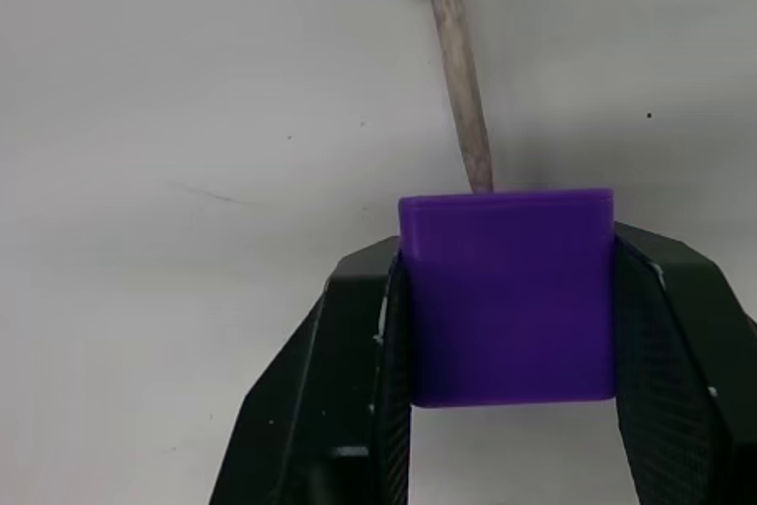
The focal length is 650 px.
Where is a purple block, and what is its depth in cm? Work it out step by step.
Pixel: (510, 269)
Endpoints: (505, 195), (513, 402)
Span in pixels = √((513 − 505)² + (402 − 195)²) = 207 px
Actual span ≈ 2.7 cm
Depth = focal length × actual span ÷ span in pixels = 650 × 2.7 ÷ 207 = 8.5 cm
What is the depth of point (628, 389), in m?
0.082
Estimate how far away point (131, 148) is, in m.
0.112
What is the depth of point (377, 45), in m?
0.112
